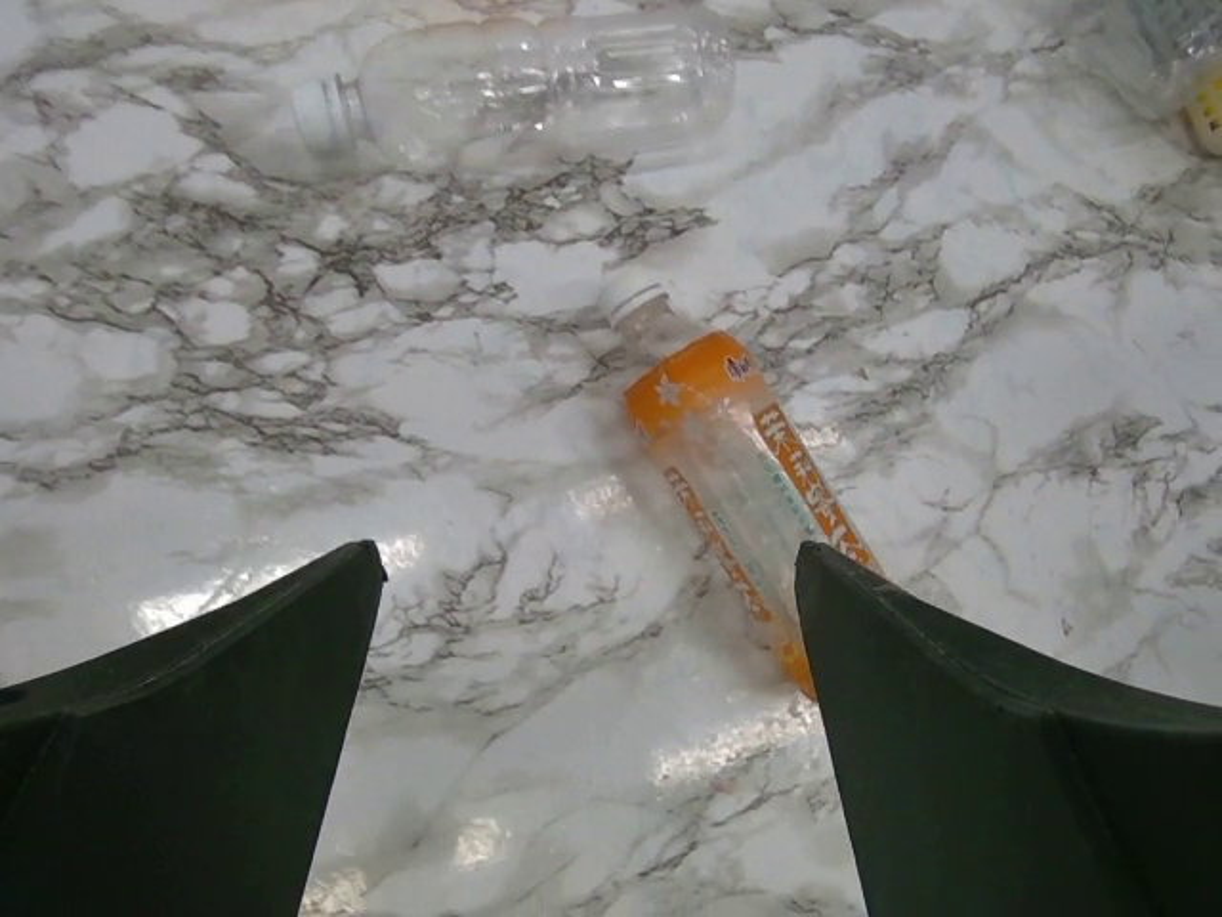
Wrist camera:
Roughly where is the bottle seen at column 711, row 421 relative to the camera, in centimeters? Use x forward, y right, z up for the axes and give x, y, z.
(32.6, 4.1, 2.0)
